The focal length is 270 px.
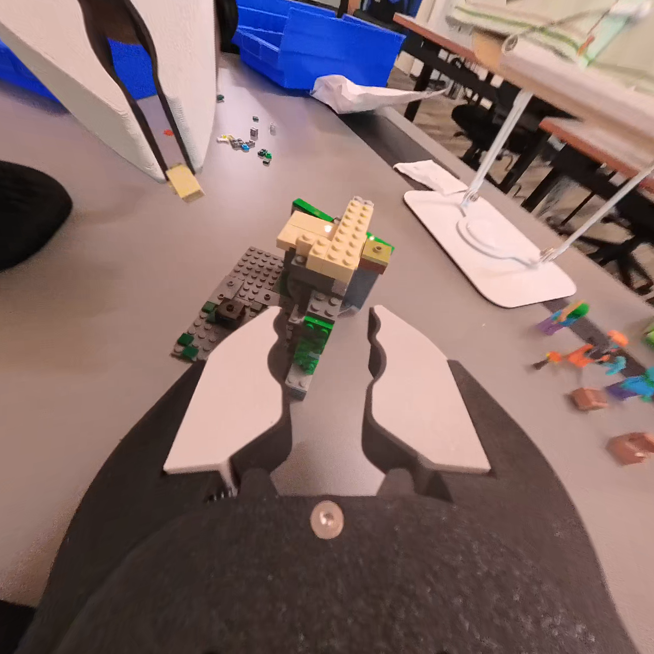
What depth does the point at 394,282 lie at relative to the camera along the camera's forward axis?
28.9 centimetres

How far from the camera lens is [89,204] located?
9.98 inches

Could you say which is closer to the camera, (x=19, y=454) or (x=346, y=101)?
(x=19, y=454)

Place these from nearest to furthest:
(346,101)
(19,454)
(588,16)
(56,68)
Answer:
(56,68) → (19,454) → (588,16) → (346,101)

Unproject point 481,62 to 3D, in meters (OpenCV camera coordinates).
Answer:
(0.174, -0.298, 0.309)

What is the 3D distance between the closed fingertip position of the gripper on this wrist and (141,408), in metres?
0.129

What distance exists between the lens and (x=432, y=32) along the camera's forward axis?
155.4 centimetres

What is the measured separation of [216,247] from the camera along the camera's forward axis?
259 millimetres

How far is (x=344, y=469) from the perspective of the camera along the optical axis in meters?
0.173

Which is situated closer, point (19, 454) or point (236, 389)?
point (236, 389)

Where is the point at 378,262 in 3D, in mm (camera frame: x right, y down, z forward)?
(30, -37, 158)

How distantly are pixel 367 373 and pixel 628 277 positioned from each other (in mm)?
2386

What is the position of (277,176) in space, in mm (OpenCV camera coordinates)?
(-65, -196, 358)

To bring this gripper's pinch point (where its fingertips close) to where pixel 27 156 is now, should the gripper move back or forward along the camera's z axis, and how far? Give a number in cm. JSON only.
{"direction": "forward", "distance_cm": 12.7}

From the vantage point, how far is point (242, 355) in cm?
9.4

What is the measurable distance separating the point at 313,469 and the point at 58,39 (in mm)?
202

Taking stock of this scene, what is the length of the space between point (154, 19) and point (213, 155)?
31.8 cm

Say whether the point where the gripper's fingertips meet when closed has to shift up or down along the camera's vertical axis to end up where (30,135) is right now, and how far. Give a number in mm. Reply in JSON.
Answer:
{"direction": "up", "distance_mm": 194}

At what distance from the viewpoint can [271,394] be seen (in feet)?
0.262

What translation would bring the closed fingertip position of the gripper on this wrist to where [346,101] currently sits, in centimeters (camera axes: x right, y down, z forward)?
(3.5, -39.2, 34.4)

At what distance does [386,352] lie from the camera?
9.6 centimetres

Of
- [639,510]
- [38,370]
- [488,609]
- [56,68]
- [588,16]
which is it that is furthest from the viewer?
[588,16]

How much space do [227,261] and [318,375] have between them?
137 mm

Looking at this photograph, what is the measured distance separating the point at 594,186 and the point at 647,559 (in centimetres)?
163.7

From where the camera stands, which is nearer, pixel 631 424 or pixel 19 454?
pixel 19 454

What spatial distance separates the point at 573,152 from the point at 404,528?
5.938 ft

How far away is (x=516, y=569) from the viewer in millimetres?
44
